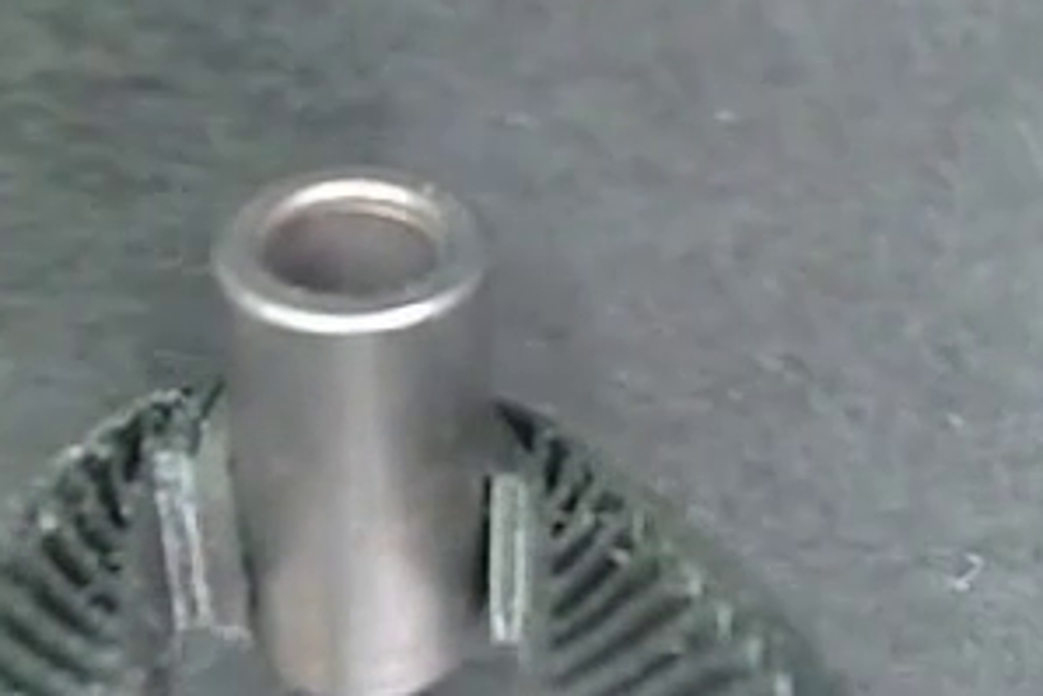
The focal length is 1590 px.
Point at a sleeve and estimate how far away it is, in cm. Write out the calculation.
Pixel: (344, 365)
Edges: (233, 450), (498, 423)
Apparent size = sqrt((498 - 233)^2 + (450 - 423)^2) = 266 px
Real size ≈ 1.9 cm
Depth = focal length * real size / apparent size = 1590 * 1.9 / 266 = 11.4 cm
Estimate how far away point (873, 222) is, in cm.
13.2
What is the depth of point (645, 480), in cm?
14.1
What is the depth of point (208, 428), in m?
0.117
